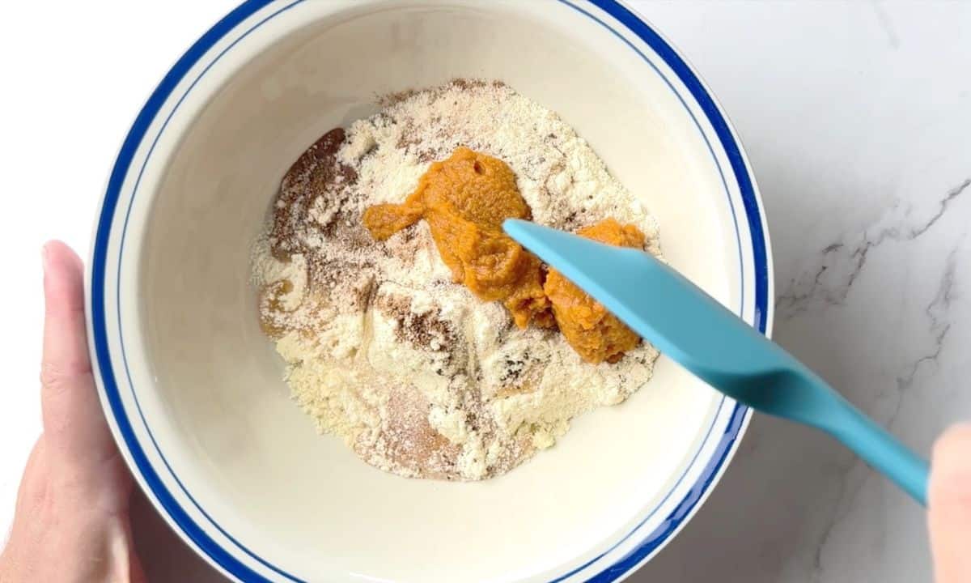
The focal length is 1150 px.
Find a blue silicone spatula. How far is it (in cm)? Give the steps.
Location: (718, 344)
Endpoints: (509, 219), (926, 478)
Size in the image = √((926 − 509)² + (478 − 219)²) = 491 px
Actual size ≈ 16.5 cm
Depth = focal length × actual size / size in the image = 1150 × 16.5 / 491 = 38.6 cm
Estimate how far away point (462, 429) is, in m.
0.52
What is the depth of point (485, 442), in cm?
51.9
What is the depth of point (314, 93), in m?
0.51
